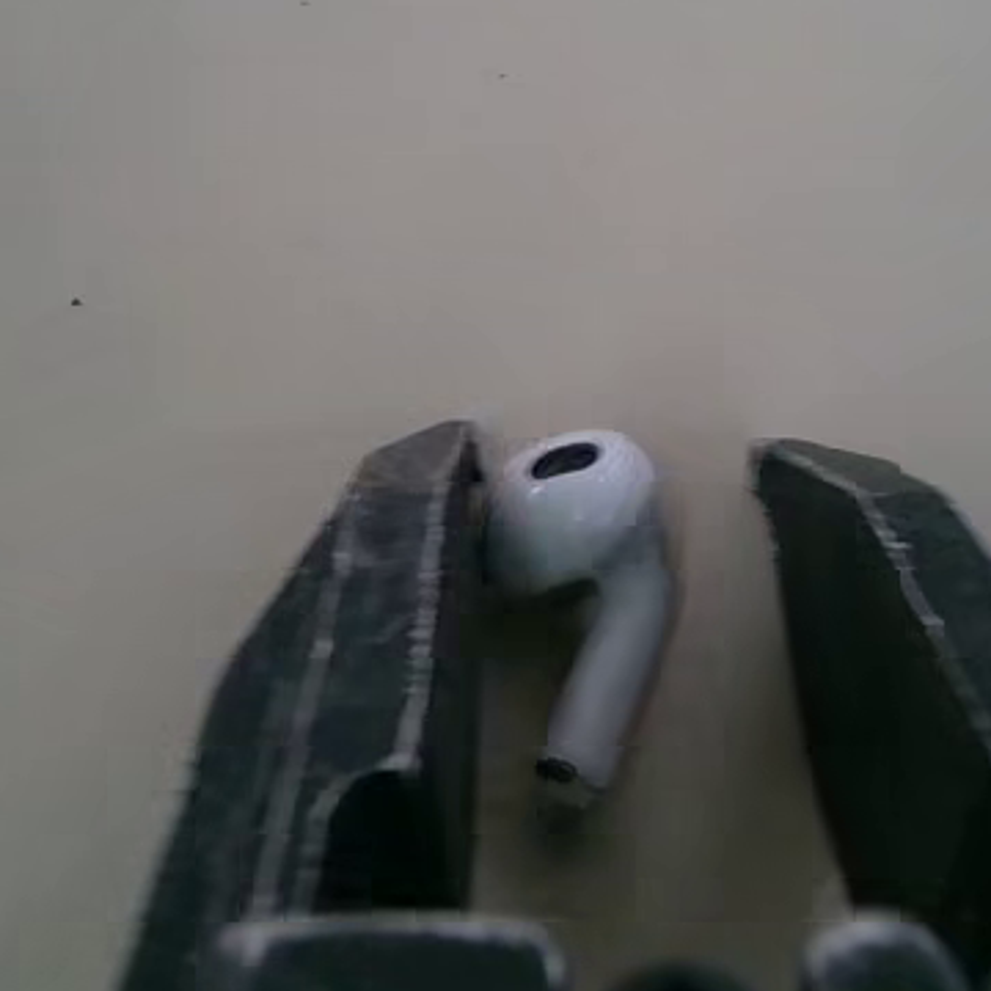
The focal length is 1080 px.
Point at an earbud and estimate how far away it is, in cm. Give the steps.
Location: (576, 499)
Endpoints: (559, 434), (613, 777)
Apparent span = √((613 - 559)² + (777 - 434)²) = 347 px
Real span ≈ 2.8 cm
Distance = focal length · real span / apparent span = 1080 · 2.8 / 347 = 8.7 cm
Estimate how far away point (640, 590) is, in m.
0.095
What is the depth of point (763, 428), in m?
0.107
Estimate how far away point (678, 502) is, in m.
0.103
